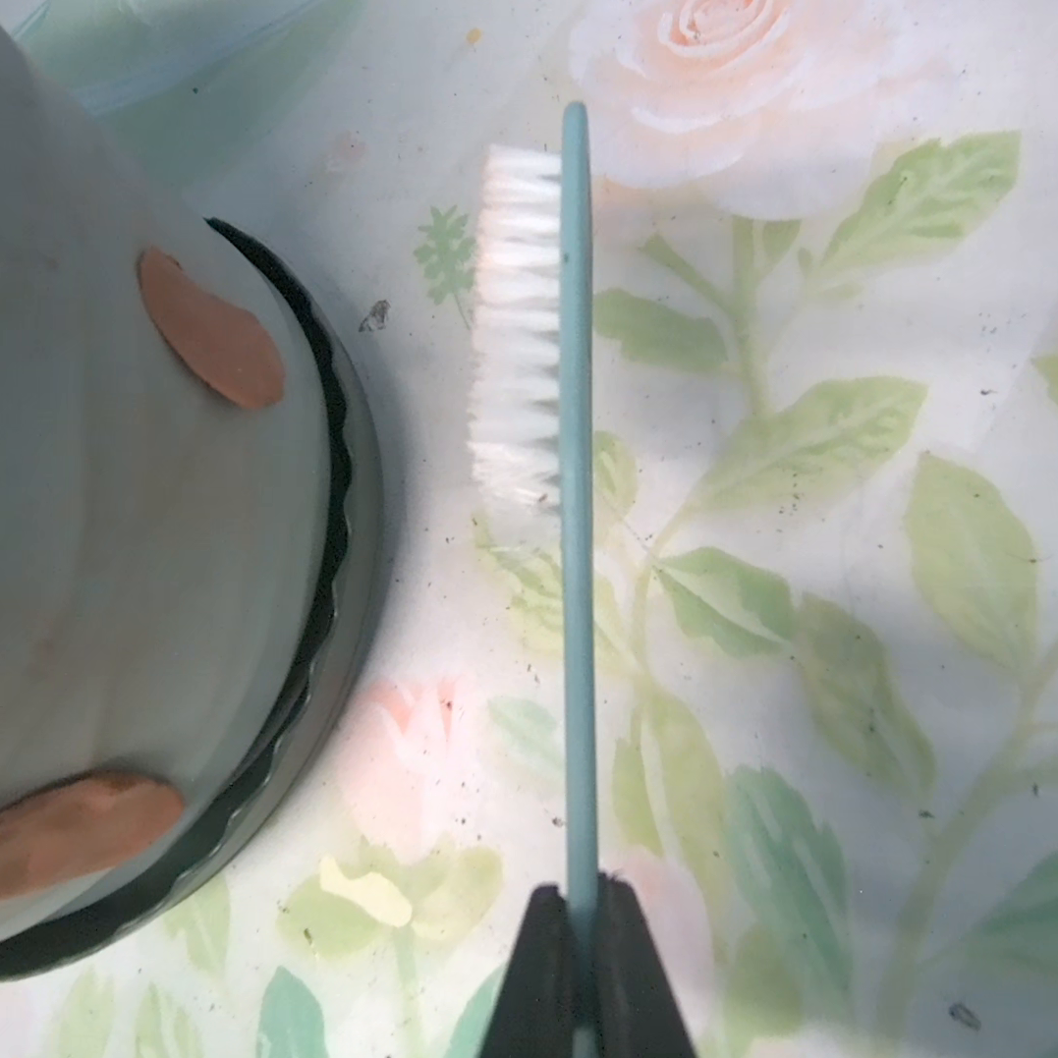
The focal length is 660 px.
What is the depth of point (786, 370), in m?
0.178
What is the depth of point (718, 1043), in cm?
14.6
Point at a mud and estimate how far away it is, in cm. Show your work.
Pixel: (211, 334)
Edges: (183, 365), (229, 301)
Size in pixels = √((229 − 183)² + (365 − 301)²) = 79 px
Physical size ≈ 1.7 cm
Depth = focal length × physical size ÷ size in pixels = 660 × 1.7 ÷ 79 = 14.2 cm
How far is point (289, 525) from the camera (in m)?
0.159
